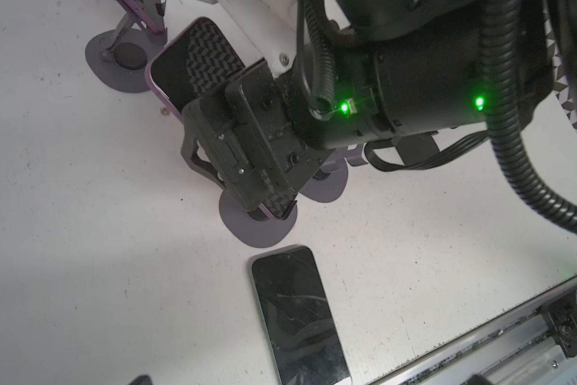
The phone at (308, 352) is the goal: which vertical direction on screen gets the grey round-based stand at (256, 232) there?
Down
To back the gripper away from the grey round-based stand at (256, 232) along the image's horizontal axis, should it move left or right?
Right
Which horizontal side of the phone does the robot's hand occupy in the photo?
Left
